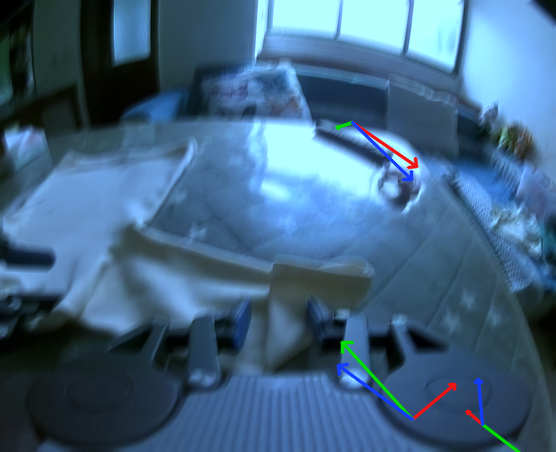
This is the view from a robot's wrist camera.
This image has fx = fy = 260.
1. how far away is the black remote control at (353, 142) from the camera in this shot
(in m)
0.431 meters
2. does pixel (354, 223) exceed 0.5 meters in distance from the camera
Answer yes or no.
no
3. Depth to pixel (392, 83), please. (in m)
1.398 meters
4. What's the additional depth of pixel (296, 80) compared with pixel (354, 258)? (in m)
1.201 meters
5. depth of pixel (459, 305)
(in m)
0.191 meters
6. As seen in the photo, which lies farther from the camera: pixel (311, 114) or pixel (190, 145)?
pixel (311, 114)
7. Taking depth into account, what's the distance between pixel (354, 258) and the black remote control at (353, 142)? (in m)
0.287 meters
